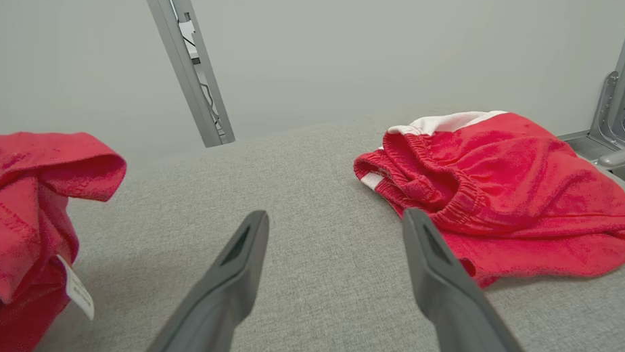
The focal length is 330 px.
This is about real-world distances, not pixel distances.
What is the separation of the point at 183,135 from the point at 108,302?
0.550m

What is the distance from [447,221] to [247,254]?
0.521 ft

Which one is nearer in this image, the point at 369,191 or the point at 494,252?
the point at 494,252

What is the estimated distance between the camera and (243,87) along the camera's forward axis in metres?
0.707

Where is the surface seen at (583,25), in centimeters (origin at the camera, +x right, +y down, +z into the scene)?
(61.7, -34.5, 72.5)

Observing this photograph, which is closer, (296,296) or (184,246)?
(296,296)

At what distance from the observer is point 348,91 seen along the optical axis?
2.431 ft

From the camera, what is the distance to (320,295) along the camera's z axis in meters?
0.205

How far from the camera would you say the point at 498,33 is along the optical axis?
715 millimetres

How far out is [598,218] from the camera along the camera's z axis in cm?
20.1

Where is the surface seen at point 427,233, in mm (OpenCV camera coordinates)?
(32, 16, 92)

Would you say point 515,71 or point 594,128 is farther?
point 594,128

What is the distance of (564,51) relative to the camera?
2.471 feet

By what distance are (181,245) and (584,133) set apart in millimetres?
1082

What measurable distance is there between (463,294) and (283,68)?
68.0cm

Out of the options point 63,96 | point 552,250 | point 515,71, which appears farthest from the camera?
point 515,71

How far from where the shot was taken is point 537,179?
213 mm

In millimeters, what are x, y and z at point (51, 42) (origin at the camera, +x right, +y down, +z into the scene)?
(-459, -234, 607)

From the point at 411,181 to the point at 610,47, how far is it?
90.2cm

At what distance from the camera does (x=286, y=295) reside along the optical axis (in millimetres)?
208

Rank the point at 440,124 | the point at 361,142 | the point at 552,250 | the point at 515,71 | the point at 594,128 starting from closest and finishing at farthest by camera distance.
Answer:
the point at 552,250, the point at 440,124, the point at 361,142, the point at 515,71, the point at 594,128

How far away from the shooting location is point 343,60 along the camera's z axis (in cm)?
70.6

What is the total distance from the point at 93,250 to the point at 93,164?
0.159 meters
